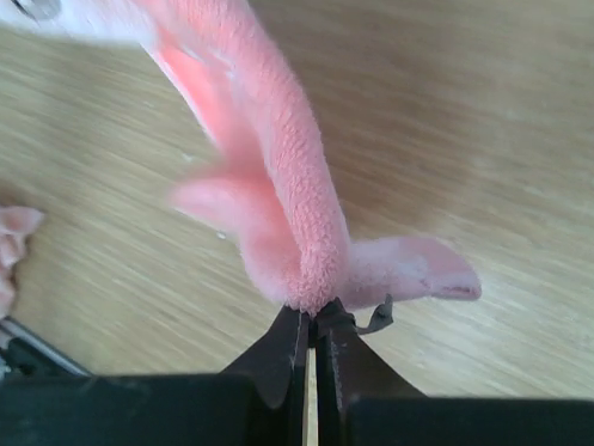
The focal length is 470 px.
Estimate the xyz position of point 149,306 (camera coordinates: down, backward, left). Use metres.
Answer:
(0.082, -0.461, 0.143)

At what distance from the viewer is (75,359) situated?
524mm

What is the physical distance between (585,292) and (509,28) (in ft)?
0.566

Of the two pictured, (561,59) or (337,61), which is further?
(337,61)

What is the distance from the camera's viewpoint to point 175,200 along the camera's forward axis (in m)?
0.431

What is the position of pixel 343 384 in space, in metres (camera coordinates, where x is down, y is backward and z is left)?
(0.026, -0.075, -0.008)

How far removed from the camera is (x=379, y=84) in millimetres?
330

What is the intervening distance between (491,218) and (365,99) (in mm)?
121

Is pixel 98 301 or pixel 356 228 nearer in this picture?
pixel 356 228

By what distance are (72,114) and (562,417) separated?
1.716 feet

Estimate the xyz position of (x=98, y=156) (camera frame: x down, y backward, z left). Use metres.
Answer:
(-0.065, -0.470, 0.193)

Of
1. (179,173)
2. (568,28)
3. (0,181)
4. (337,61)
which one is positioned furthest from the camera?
(0,181)

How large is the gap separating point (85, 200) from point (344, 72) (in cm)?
30.0

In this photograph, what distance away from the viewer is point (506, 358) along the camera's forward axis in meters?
0.309

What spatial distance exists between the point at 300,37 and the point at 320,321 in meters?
0.287

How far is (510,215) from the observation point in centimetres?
29.9

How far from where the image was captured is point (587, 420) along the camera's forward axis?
0.103 ft

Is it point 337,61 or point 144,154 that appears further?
point 144,154

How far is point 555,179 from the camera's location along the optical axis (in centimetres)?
28.4

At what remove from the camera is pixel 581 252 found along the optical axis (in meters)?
0.281

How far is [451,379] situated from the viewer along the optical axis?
12.95 inches

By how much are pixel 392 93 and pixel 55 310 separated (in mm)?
434

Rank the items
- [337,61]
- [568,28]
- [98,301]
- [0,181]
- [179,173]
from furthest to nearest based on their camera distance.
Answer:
[0,181] → [98,301] → [179,173] → [337,61] → [568,28]
